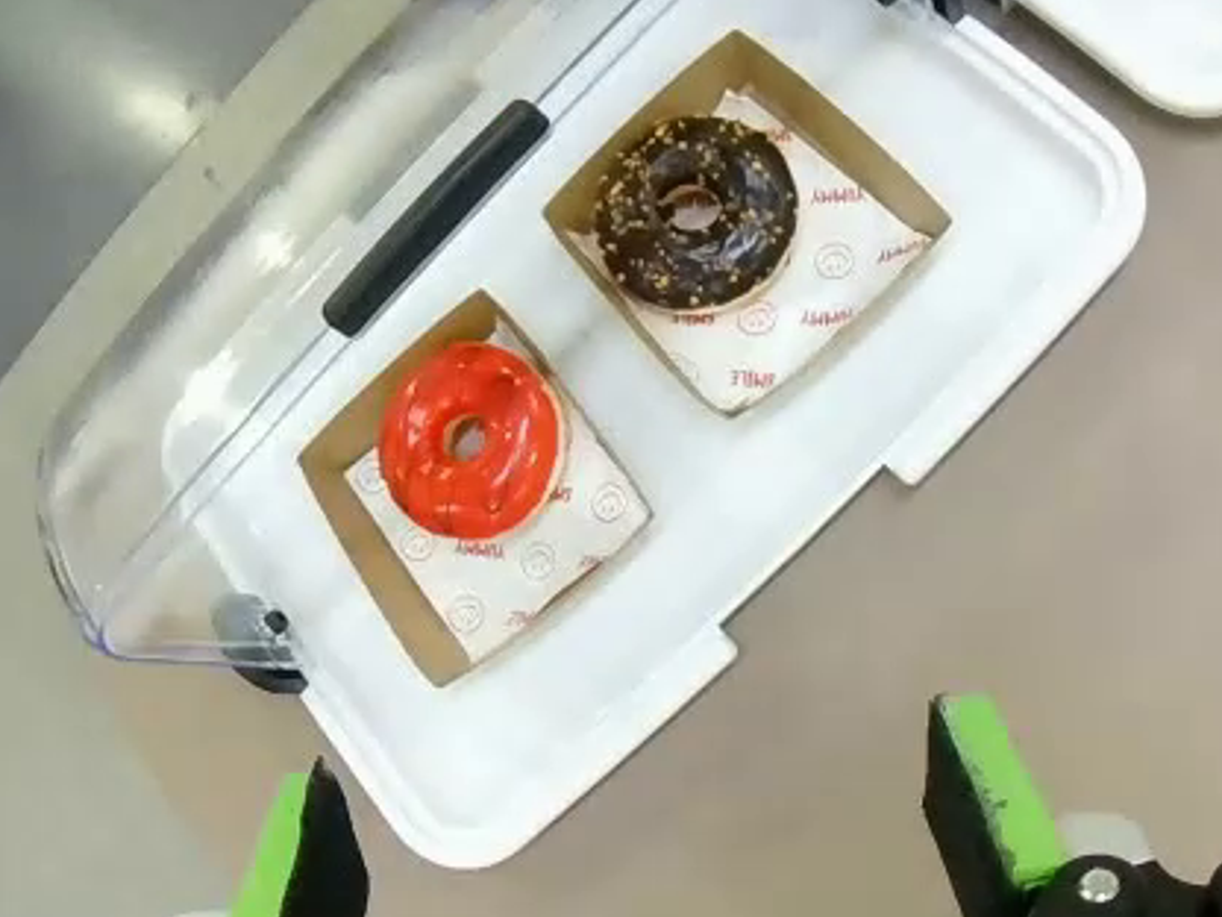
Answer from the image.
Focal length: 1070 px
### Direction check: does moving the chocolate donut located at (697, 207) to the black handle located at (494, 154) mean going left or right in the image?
left

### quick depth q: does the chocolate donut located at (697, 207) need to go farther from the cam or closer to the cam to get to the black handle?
closer

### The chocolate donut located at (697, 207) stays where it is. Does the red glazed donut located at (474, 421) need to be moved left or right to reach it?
right

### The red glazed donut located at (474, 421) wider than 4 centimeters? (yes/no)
yes

